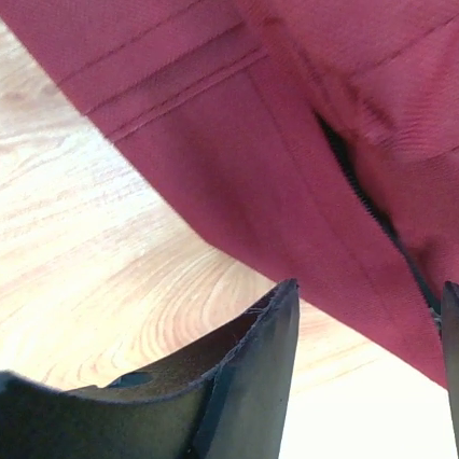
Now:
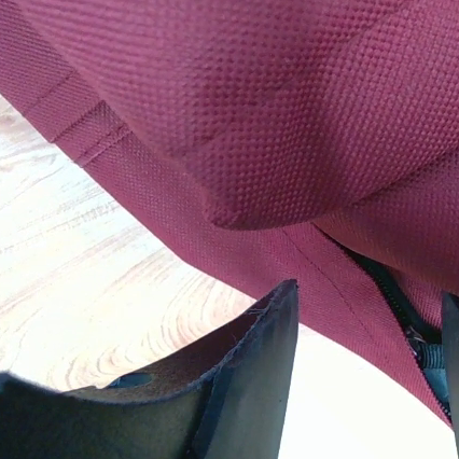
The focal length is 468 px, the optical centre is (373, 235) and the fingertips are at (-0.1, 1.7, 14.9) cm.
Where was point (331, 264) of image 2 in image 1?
[361, 246]
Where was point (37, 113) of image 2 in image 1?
[74, 83]
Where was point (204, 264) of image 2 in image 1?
[229, 246]
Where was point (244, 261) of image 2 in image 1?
[270, 244]
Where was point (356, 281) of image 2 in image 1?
[384, 262]
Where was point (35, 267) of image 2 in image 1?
[21, 260]
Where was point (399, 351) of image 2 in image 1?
[421, 335]
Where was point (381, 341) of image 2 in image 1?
[404, 324]
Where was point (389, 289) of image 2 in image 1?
[418, 269]
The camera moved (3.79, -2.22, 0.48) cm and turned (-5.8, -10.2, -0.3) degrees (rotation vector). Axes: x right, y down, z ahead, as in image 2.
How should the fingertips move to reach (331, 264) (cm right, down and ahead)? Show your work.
Same point in image 1: (361, 246)
Lens distortion: small
With the camera's turn undone = (361, 246) rotated by (5.8, 10.2, 0.3) degrees = (445, 198)
Parallax in x = 445 - 331 = 114 px
Pixels from centre = 445 - 373 = 72 px
Depth = (focal length * move right - pixels from centre * move ahead) / parallax = (468 * 3.79 - 72 * 0.48) / 114 = (1773.72 - 34.56) / 114 = 1739.16 / 114 = 15.3 cm
Right of the camera = (x - centre x) * depth / focal length = (331 - 373) * 15.3 / 468 = -1.4 cm
Down from the camera = (y - centre y) * depth / focal length = (264 - 235) * 15.3 / 468 = 0.9 cm
From the fingertips = (right, down, depth) - fingertips = (-1.4, 0.9, 15.3) - (-0.1, 1.7, 14.9) = (-1.3, -0.8, 0.4) cm
Is that point where the fingertips would close? maybe
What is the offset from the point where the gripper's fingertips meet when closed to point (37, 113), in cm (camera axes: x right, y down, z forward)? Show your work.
Same point in image 1: (74, 83)
Lens distortion: small
With the camera's turn undone = (74, 83) rotated by (5.8, 10.2, 0.3) degrees = (173, 44)
Parallax in x = 173 - 37 = 136 px
Pixels from centre = 173 - 373 = -200 px
Depth = (focal length * move right - pixels from centre * move ahead) / parallax = (468 * 3.79 - (-200) * 0.48) / 136 = (1773.72 - (-96)) / 136 = 1869.72 / 136 = 13.7 cm
Right of the camera ≈ -10.0 cm
Down from the camera ≈ -3.6 cm
From the fingertips = (right, down, depth) - fingertips = (-10.0, -3.6, 13.7) - (-0.1, 1.7, 14.9) = (-9.9, -5.3, -1.2) cm
Is that point where the fingertips would close? no
